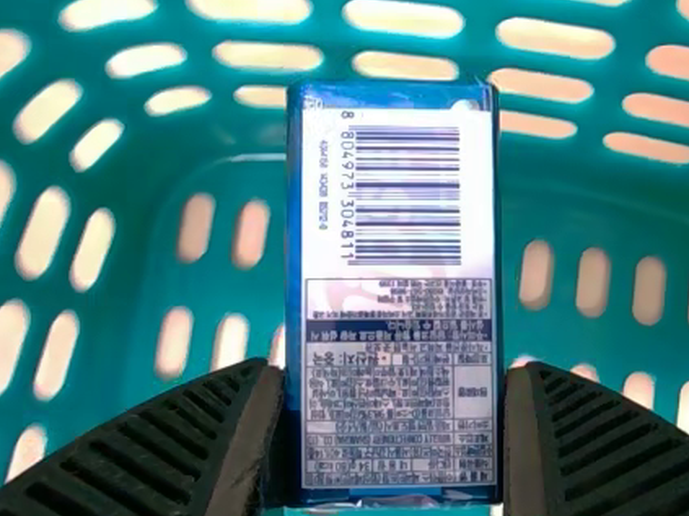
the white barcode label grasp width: 0.035 metres
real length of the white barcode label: 0.069 metres
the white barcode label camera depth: 0.117 metres
